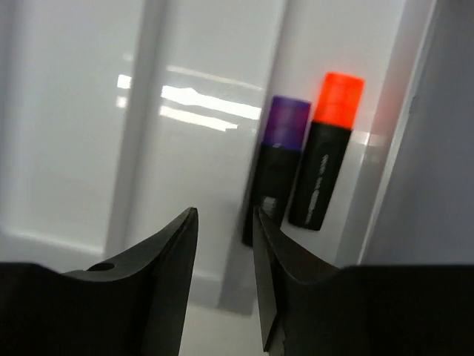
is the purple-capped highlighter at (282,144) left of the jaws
no
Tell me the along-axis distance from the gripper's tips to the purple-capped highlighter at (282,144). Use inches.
Roughly 2 in.
